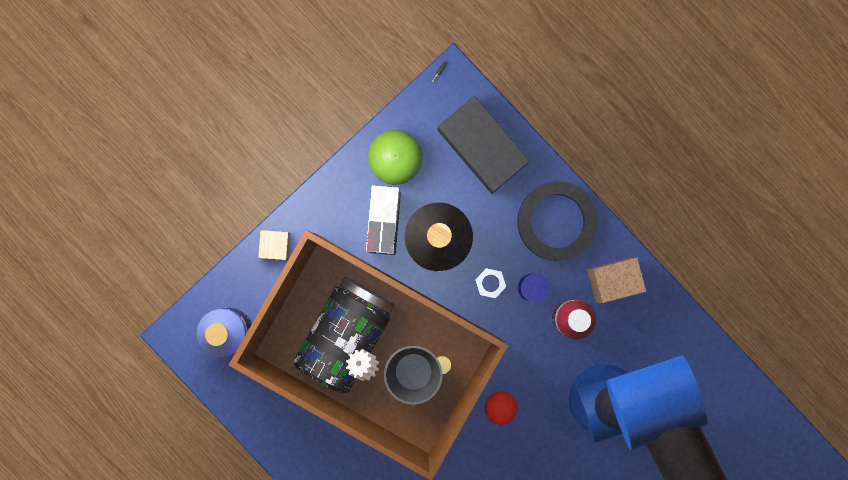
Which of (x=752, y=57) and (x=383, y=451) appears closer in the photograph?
(x=383, y=451)

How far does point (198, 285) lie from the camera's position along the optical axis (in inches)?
89.62

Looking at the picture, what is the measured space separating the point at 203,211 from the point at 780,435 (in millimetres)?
1142

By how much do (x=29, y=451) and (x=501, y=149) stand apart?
116.8 cm

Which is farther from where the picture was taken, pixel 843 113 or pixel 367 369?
pixel 843 113

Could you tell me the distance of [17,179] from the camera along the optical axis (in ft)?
9.48

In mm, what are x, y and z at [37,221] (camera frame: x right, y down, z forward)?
(-697, -33, 2887)

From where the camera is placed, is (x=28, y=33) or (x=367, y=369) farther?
(x=28, y=33)

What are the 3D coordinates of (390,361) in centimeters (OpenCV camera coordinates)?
(-4.6, 16.7, 220.0)

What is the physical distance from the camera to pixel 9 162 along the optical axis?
113.75 inches

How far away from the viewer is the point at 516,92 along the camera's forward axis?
289.1 cm

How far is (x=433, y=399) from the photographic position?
2.27 metres

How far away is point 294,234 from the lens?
2.28 meters

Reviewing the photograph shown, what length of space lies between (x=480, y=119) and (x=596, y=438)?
465mm

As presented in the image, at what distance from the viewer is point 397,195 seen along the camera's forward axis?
2.11 metres

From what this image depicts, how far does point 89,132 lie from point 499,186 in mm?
987

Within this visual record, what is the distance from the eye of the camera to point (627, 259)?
222.5 cm

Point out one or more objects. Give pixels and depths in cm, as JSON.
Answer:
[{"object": "bottle", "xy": [222, 331], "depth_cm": 212.4}, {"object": "box", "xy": [383, 220], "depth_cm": 211.2}]
